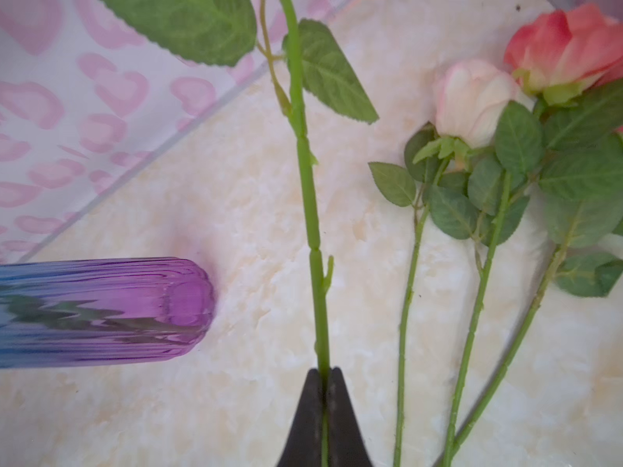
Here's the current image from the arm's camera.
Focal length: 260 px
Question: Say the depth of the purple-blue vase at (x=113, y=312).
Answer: About 219 millimeters from the camera.

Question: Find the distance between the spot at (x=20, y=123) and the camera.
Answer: Roughly 343 millimeters from the viewpoint.

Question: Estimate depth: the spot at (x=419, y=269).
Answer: That's 234 millimeters.

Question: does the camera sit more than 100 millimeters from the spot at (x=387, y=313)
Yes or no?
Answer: yes

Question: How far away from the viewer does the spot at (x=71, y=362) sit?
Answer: Roughly 206 millimeters from the viewpoint.

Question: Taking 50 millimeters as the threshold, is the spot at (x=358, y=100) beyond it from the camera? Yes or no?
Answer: yes

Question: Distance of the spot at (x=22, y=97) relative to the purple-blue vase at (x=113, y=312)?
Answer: Around 293 millimeters, point to point.

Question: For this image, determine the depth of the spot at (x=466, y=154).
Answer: Around 213 millimeters.

